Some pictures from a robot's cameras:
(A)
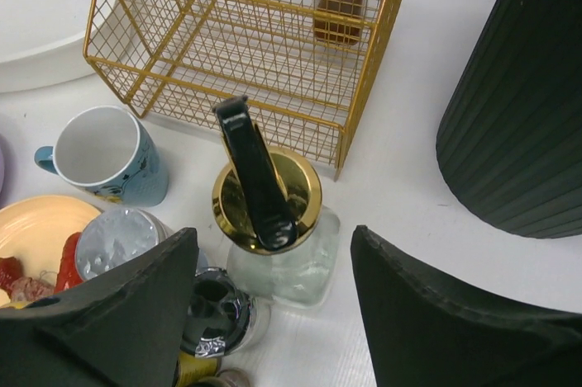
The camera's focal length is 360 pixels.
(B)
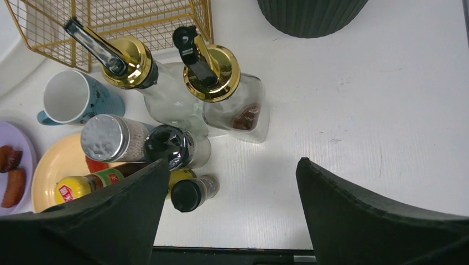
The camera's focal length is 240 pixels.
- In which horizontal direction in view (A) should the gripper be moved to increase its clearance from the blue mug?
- right
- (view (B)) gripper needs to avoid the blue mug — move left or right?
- right
